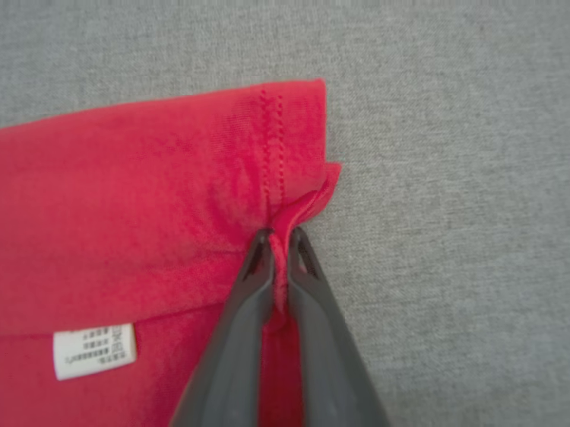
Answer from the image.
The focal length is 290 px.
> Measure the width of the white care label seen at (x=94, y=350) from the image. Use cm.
I'd say 1.3 cm.
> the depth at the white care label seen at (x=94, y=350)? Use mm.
I'd estimate 89 mm.
